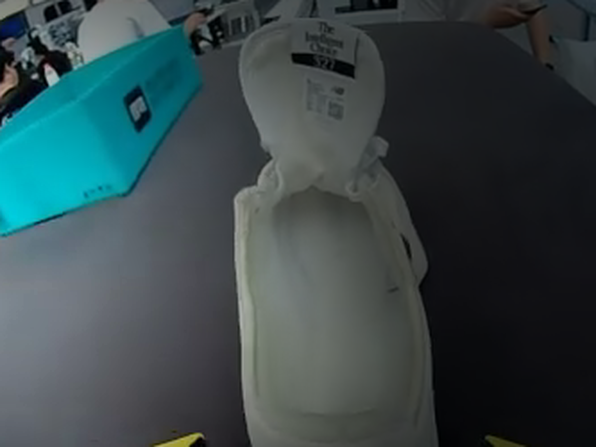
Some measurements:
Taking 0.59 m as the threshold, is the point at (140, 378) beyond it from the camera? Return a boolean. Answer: false
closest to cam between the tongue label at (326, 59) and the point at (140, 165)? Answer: The tongue label at (326, 59), by the look of it.
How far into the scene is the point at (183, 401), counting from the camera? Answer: Close to 0.221 m.
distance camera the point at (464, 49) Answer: That's 0.632 m.
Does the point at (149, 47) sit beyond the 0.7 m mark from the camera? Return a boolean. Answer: false
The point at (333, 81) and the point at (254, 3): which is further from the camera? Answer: Farther: the point at (254, 3)
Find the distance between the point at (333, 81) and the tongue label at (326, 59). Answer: Somewhere around 0.012 m.
